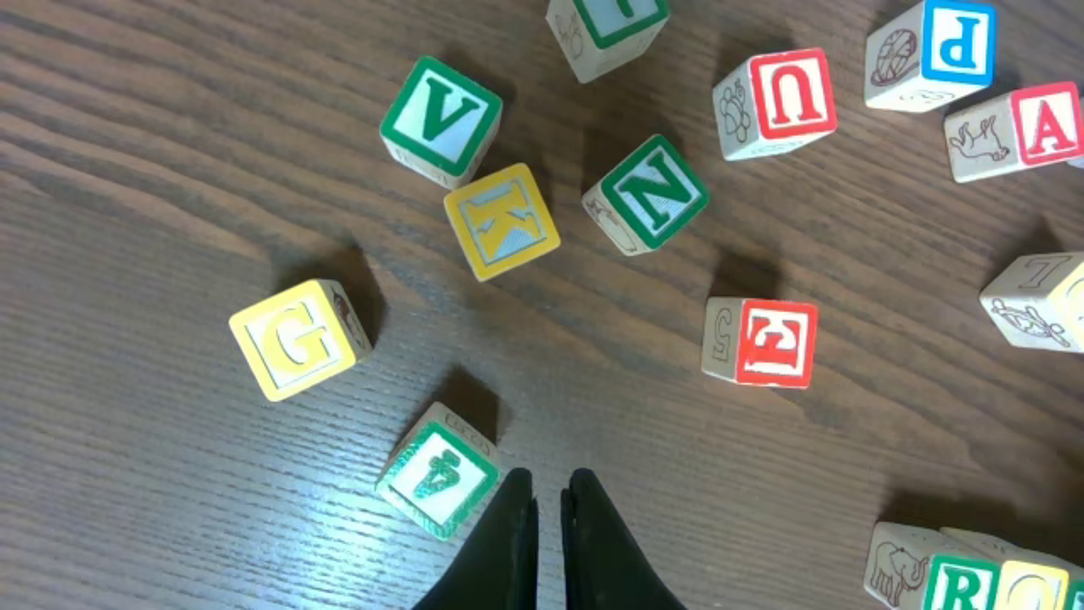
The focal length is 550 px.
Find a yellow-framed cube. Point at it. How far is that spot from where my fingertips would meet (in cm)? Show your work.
Where the fingertips would meet: at (540, 500), depth ≈ 9.5 cm
Yellow-framed cube: at (298, 332), depth ≈ 17.1 cm
Ahead = object depth − fingertip depth = 17.1 − 9.5 = 7.6 cm
Right of the fingertips ≈ -7.6 cm
Down from the fingertips ≈ -2.5 cm
Total distance = √(ahead² + right² + down²) = √(7.6² + (-7.6)² + (-2.5)²) = 11.0 cm
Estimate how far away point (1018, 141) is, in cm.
20.5
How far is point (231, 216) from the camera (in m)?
0.20
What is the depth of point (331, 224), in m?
0.20
